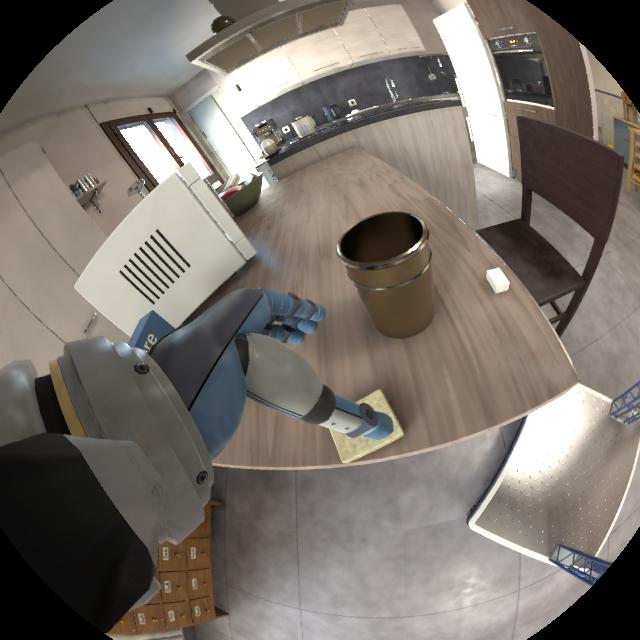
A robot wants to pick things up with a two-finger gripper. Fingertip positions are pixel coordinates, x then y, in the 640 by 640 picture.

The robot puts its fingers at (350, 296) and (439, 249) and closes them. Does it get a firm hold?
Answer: Yes

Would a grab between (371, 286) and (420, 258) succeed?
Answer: No

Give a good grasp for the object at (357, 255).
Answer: [[342, 276], [436, 249]]

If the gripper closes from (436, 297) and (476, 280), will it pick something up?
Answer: No

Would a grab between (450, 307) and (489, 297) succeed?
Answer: No

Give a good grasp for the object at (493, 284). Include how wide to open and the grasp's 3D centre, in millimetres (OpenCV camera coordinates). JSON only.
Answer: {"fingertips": [[482, 286], [511, 278]], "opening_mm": 40, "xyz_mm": [196, -41, 199]}

